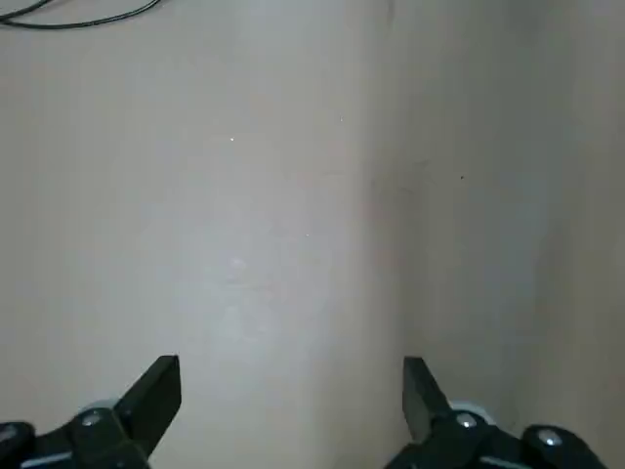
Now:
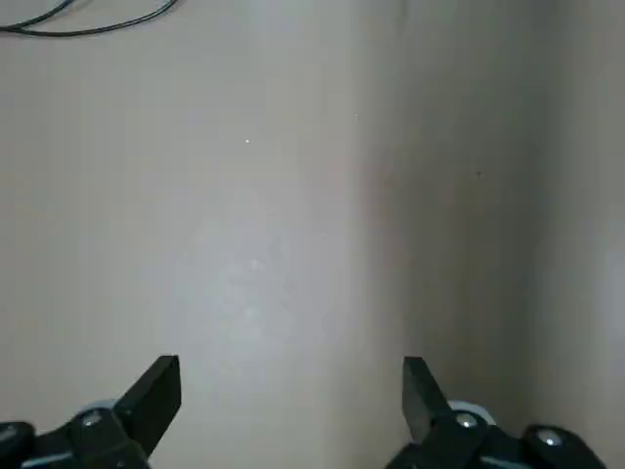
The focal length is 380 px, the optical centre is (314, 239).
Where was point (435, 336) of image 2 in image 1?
[426, 335]
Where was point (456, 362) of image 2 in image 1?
[448, 361]
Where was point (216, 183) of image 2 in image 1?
[204, 180]
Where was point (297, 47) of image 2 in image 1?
[285, 42]
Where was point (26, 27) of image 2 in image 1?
[11, 19]
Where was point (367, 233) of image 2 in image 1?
[357, 230]
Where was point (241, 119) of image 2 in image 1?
[229, 116]
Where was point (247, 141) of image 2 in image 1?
[235, 138]
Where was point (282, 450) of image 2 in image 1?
[273, 449]
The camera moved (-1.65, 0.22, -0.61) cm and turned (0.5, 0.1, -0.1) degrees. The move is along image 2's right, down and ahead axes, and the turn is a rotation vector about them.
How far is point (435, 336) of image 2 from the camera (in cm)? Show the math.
Match in image 1: (426, 335)
Lens distortion: small
Corrected for the turn = (426, 335) rotated by (-0.5, -0.1, 0.1) degrees = (425, 339)
Shift in x = 425 − 435 = -10 px
Pixels from centre = 425 − 314 = 111 px
Depth = (focal length × move right − pixels from centre × move ahead) ÷ shift = (380 × (-1.65) − 111 × (-0.61)) ÷ (-10) = (-627 − (-67.71)) ÷ (-10) = -559.29 ÷ (-10) = 55.9 cm
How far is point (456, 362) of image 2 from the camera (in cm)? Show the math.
Match in image 1: (448, 361)
Lens distortion: small
Corrected for the turn = (448, 361) rotated by (-0.5, -0.1, 0.1) degrees = (447, 365)
Shift in x = 447 − 456 = -9 px, too small to triangulate
Depth by eye ≈ 57.1 cm
